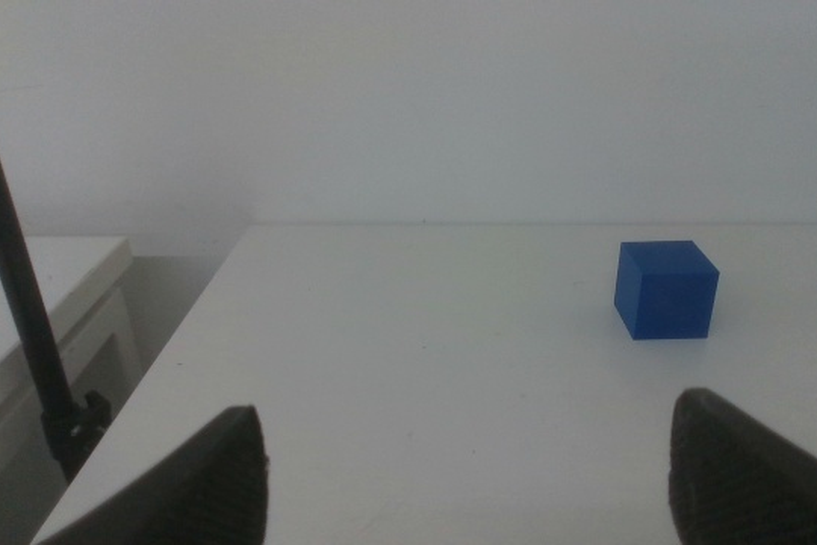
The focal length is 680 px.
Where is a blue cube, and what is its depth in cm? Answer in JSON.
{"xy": [666, 289], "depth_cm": 44.5}
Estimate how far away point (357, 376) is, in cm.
43.4
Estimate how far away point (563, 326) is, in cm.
48.5
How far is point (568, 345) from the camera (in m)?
0.463
